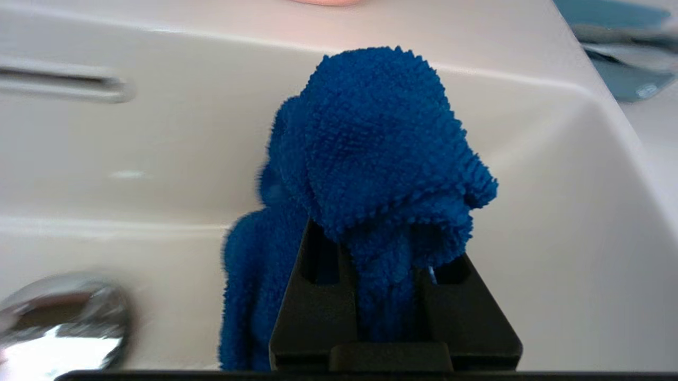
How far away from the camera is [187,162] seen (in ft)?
0.728

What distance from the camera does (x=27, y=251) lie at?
229mm

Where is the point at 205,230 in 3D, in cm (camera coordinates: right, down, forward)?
(-9.7, 2.6, 25.0)

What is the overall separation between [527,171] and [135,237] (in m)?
0.274

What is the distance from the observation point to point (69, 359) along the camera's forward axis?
19.8cm

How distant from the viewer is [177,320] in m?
0.221

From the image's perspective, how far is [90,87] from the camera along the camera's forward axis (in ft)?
0.631

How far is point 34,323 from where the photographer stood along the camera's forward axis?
0.679 feet

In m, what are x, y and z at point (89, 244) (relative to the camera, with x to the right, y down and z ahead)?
(-0.173, 0.034, 0.237)

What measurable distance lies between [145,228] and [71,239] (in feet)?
0.159

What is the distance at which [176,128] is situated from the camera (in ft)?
0.685

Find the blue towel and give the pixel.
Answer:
(376,157)

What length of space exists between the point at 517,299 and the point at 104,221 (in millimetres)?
281

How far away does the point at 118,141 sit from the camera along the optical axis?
20.9cm

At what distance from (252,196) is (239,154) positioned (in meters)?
0.033
